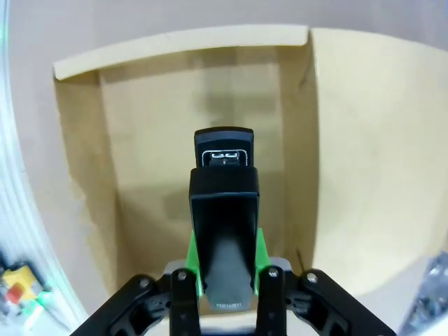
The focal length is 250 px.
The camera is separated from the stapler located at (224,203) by 10 cm.
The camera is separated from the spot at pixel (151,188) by 26 cm.
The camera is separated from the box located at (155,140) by 24 cm.
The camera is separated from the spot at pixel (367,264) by 21 cm.
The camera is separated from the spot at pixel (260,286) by 10 cm.
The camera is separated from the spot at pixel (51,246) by 27 cm.
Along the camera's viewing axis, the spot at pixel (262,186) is 26 cm out.
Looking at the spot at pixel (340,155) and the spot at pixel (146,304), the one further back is the spot at pixel (340,155).
